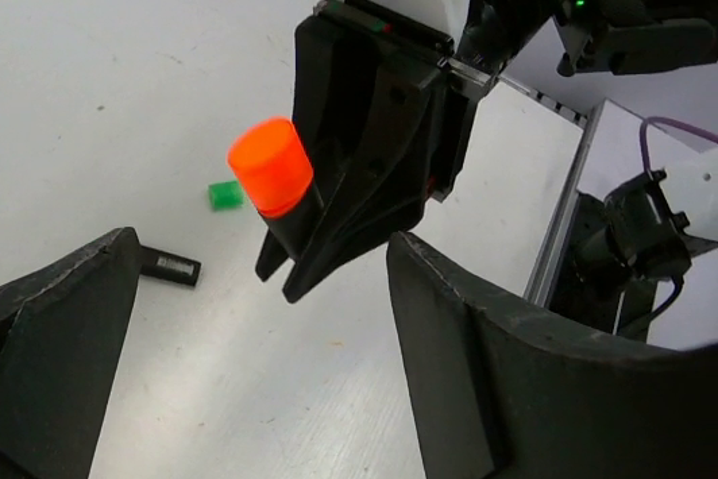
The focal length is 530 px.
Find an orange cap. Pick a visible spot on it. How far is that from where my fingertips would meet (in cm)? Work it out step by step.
Where the fingertips would meet: pixel (261, 242), depth ≈ 14.9 cm
Orange cap: pixel (267, 158), depth ≈ 17.5 cm
Forward = object depth − fingertip depth = 17.5 − 14.9 = 2.6 cm
Right of the fingertips ≈ 0.1 cm
Down from the fingertips ≈ -2.5 cm
Distance = √(forward² + right² + down²) = √(2.6² + 0.1² + (-2.5)²) = 3.6 cm
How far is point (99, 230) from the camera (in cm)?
49.7
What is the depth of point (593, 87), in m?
0.739
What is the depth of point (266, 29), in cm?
68.8
